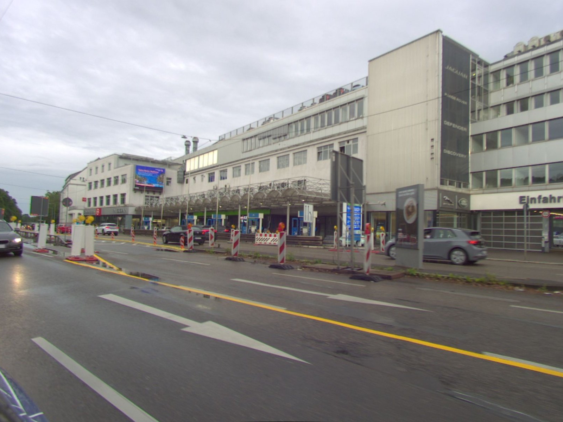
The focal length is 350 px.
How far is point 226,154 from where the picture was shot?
61.6 m

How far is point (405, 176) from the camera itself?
3279cm

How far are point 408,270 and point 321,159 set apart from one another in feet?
110

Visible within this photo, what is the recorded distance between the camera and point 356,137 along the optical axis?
38.3m

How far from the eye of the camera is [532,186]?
1140 inches

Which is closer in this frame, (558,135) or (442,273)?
(442,273)

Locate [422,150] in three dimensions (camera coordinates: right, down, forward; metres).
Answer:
(12.72, -5.32, 31.58)

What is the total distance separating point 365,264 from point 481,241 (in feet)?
19.1

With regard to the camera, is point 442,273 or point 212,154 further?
point 212,154

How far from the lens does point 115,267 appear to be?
10.7 metres

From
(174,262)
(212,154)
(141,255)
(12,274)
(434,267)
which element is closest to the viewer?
(12,274)

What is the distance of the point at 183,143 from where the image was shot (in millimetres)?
77108

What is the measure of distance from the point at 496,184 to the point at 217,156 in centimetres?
4459

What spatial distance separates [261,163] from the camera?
174ft

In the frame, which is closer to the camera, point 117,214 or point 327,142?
point 327,142

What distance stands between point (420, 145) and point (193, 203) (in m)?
29.6

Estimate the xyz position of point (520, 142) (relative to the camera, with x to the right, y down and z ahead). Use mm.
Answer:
(20730, -5740, 30202)

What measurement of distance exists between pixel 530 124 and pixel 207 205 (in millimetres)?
39256

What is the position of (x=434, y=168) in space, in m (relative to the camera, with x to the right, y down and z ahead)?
(13.39, -3.61, 30.58)

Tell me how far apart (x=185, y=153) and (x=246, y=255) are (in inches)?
2612

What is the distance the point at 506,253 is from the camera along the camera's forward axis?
529 inches

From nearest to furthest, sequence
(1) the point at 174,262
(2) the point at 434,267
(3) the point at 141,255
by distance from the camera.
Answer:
1. (2) the point at 434,267
2. (1) the point at 174,262
3. (3) the point at 141,255

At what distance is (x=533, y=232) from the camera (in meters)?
29.3
